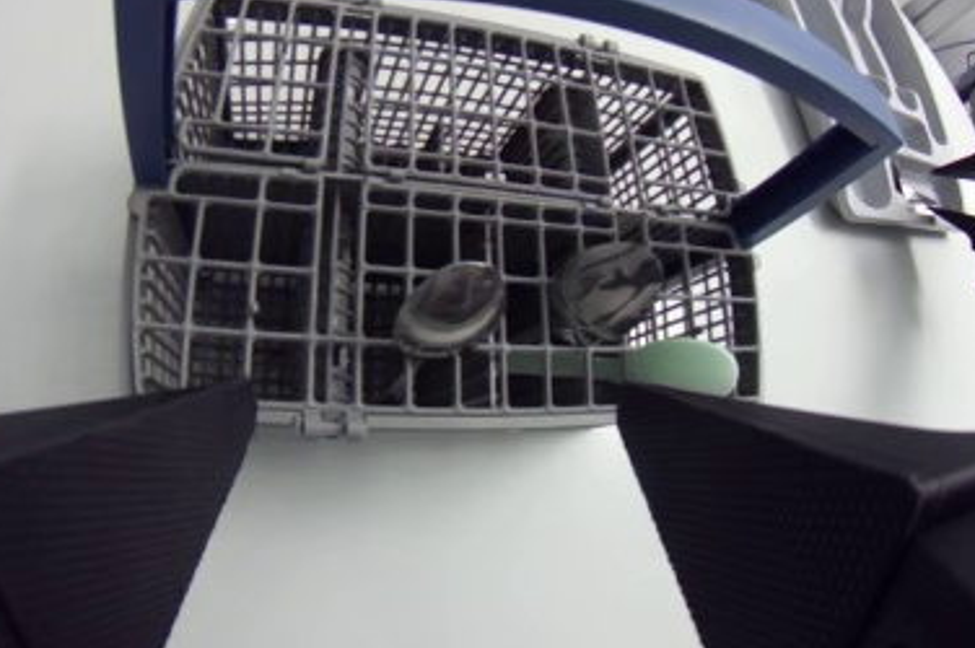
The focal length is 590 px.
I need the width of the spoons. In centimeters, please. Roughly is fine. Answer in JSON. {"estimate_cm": 3}
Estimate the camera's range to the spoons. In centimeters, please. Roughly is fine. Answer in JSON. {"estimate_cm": 15}
